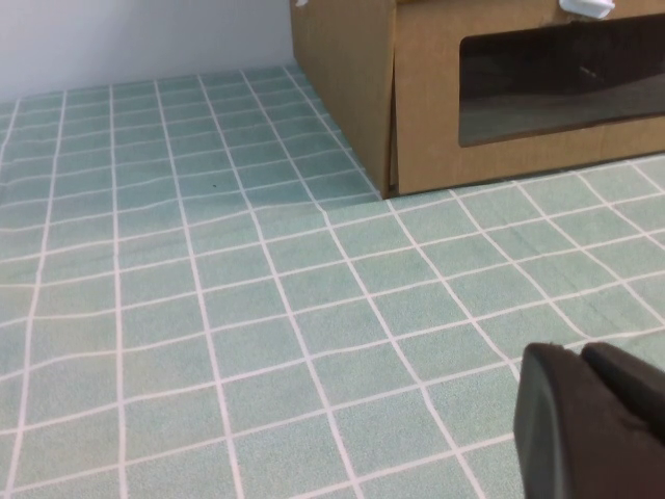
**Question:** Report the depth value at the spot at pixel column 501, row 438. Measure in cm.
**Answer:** Approximately 27.5 cm.

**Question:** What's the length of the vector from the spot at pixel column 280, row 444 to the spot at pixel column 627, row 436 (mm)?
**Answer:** I'd say 208 mm.

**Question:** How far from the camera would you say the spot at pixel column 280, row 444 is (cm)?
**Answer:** Around 27.6 cm.

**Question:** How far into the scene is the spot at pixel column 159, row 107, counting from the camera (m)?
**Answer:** Maybe 0.592 m.

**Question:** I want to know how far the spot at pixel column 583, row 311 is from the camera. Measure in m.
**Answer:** Estimated at 0.340 m.

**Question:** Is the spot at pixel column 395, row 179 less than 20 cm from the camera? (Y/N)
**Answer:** N

